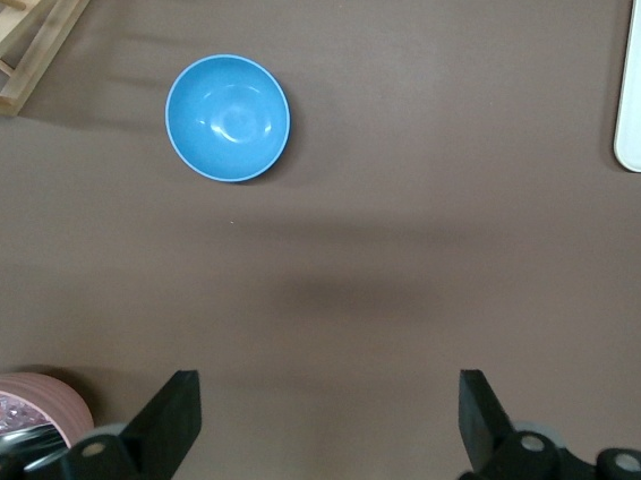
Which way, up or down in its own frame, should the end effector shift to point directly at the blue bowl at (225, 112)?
Go up.
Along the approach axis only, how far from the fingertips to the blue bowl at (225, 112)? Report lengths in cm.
About 35.8 cm.
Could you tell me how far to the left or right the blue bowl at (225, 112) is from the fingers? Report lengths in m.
0.145 m to the left or so.
